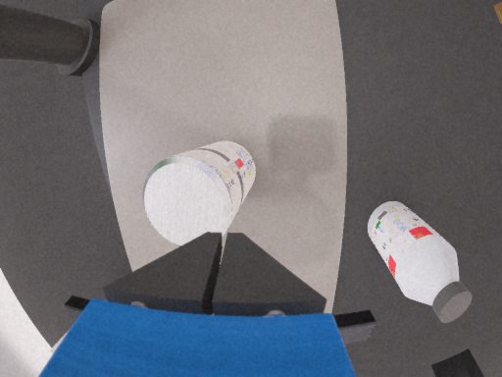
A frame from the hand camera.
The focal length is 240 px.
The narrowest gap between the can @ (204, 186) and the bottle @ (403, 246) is 14.3 cm.
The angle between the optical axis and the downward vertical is 18°.
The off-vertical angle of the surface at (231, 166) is 0°.
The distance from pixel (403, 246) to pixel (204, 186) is 17.0 cm.
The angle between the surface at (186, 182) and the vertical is 90°.
